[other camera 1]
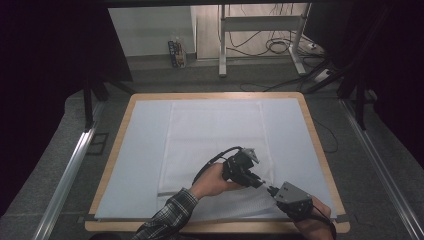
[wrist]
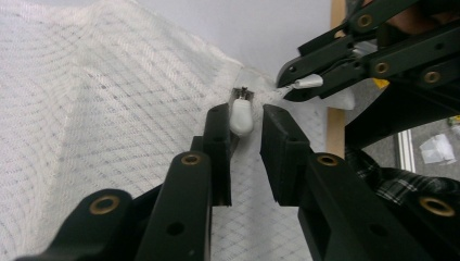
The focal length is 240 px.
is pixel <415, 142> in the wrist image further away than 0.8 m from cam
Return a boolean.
true

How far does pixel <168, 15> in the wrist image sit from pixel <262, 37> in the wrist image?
0.080 m

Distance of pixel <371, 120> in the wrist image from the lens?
0.345 m

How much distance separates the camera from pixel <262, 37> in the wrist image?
0.204 m

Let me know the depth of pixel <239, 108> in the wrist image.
0.124 m

